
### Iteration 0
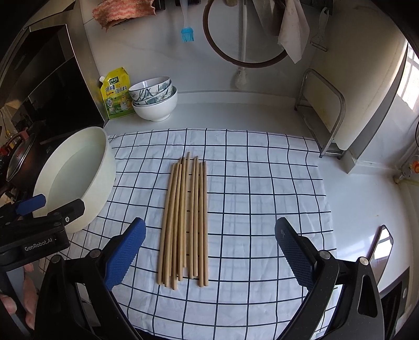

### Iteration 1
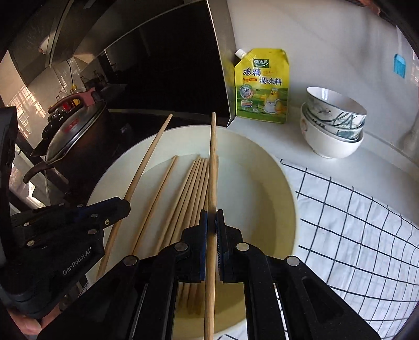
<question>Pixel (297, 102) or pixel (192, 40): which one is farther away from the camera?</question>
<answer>pixel (297, 102)</answer>
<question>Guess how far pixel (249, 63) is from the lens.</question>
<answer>279 mm</answer>
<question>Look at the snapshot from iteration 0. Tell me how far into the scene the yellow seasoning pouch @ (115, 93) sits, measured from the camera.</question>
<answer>426 mm</answer>
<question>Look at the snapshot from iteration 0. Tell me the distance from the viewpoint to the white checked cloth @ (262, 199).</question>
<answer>286 mm</answer>
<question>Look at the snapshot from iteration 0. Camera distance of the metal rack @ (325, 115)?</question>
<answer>299 mm</answer>
